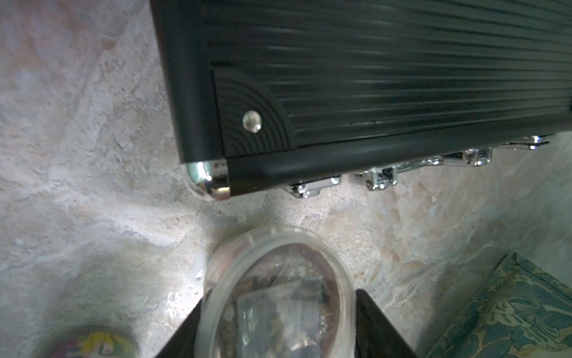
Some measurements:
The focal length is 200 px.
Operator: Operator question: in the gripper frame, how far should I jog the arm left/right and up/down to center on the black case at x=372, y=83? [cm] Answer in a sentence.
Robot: In the gripper's frame, pointing the fingers straight at the black case at x=372, y=83 calls for a shift of 4.0cm to the right and 8.4cm up.
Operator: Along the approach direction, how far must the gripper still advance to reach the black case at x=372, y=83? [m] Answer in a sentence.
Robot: The gripper's remaining advance to be level with the black case at x=372, y=83 is 0.035m.
